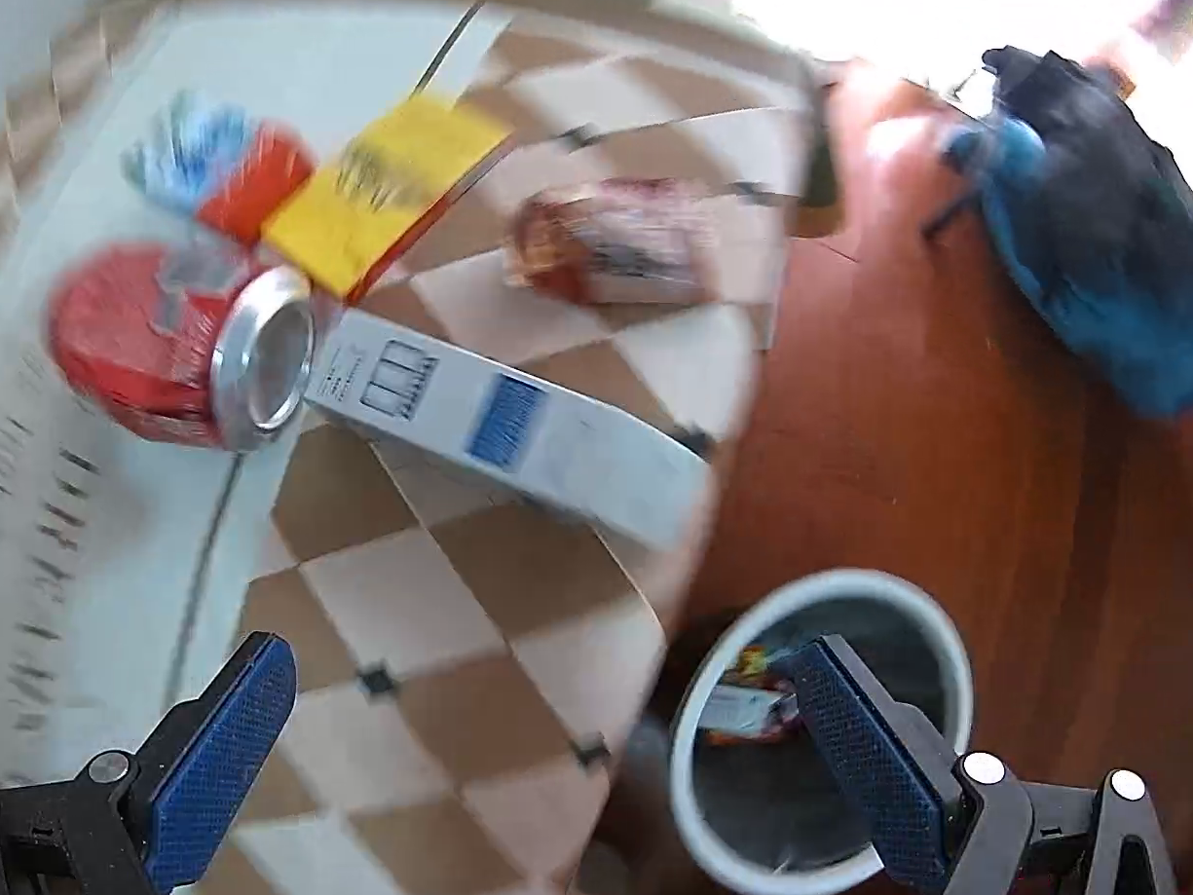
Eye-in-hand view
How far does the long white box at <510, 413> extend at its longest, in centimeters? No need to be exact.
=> 13
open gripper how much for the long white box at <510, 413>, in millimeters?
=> 33
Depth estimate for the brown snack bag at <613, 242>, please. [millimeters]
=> 204
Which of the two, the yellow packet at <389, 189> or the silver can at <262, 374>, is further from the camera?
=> yellow packet
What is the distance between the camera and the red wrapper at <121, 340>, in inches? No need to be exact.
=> 6
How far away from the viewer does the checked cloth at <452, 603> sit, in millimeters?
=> 204
